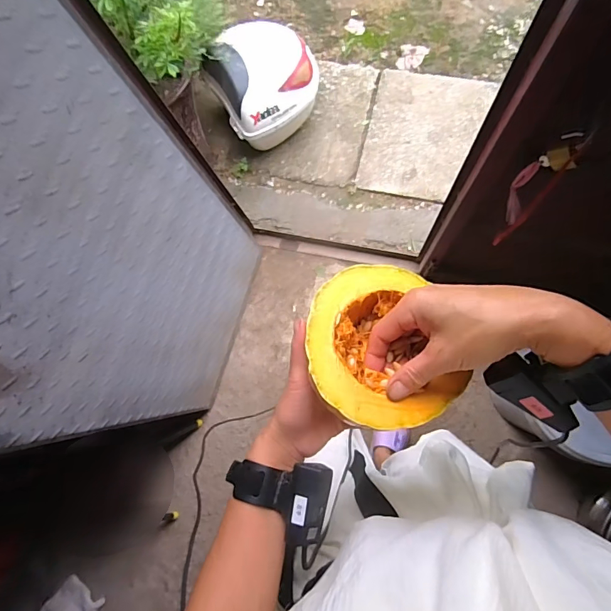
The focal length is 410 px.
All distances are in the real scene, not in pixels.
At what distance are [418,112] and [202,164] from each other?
96.0 centimetres

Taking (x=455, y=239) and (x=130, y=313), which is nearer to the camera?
(x=130, y=313)

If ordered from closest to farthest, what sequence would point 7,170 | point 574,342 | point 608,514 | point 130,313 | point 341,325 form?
point 574,342, point 341,325, point 7,170, point 130,313, point 608,514

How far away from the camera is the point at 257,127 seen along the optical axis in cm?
143.9

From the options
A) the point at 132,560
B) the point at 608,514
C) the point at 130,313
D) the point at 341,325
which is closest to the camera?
the point at 341,325

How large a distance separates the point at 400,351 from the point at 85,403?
2.098 ft

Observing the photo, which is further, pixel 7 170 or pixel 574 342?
pixel 7 170

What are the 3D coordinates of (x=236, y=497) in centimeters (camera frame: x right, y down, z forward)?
(-6.4, 18.0, 37.8)

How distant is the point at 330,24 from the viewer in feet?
6.061

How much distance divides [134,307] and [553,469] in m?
1.343

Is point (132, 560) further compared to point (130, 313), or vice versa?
point (132, 560)

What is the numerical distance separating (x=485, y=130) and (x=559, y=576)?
628 millimetres

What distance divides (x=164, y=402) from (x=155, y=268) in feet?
1.320

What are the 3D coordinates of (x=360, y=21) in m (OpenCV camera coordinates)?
(0.236, -1.209, 1.846)

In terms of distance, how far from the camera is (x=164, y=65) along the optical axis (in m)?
0.967

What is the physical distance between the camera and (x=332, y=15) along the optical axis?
1.857 meters

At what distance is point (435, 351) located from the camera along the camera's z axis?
11.76 inches

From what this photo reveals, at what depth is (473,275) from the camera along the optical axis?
151.1 cm

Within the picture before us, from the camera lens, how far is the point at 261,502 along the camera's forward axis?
37.1cm

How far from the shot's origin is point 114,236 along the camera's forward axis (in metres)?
0.712

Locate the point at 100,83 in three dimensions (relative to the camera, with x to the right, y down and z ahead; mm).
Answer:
(-287, -308, 599)

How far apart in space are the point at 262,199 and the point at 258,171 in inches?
5.57

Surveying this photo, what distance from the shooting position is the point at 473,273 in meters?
1.507
